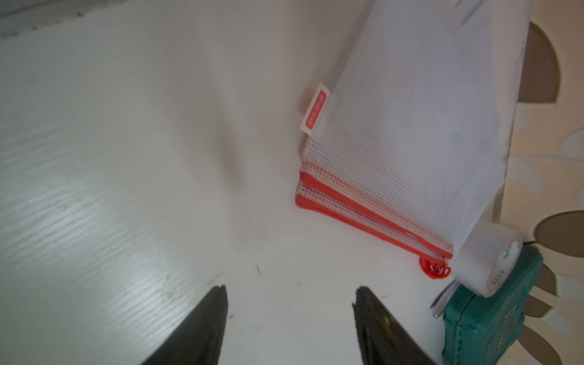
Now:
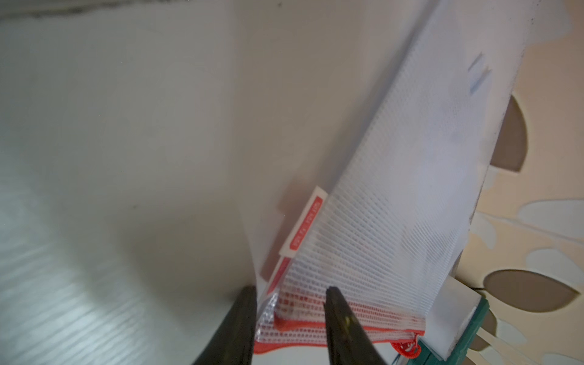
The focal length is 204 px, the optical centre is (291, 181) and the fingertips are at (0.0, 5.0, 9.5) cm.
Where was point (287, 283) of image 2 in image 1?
[307, 154]
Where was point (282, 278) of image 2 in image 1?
[304, 150]
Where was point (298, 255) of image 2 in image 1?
[312, 134]
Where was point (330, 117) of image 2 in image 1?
[333, 34]
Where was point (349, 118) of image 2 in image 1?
[347, 35]
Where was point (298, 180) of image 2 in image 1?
[310, 87]
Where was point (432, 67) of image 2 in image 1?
out of view
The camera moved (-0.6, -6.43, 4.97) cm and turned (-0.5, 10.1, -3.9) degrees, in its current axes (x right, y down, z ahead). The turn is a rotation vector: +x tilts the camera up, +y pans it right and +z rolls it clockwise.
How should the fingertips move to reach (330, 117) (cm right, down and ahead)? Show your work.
Same point in image 1: (333, 34)
Lens distortion: small, but non-square pixels can throw off triangulation
Depth: about 8.8 cm
Right of the camera: about 1.7 cm
Down from the camera: about -2.6 cm
From the fingertips = (right, down, depth) - fingertips = (1.7, -2.6, 8.8) - (0.0, 5.0, 9.5) = (1.7, -7.6, -0.7) cm
Between the fingers? no
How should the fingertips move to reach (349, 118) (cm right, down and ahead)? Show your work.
Same point in image 1: (347, 35)
Lens distortion: small, but non-square pixels can throw off triangulation
Depth: about 9.4 cm
Right of the camera: about 2.7 cm
Down from the camera: about -2.7 cm
From the fingertips = (right, down, depth) - fingertips = (2.7, -2.7, 9.4) - (0.0, 5.0, 9.5) = (2.7, -7.7, -0.1) cm
Between the fingers? no
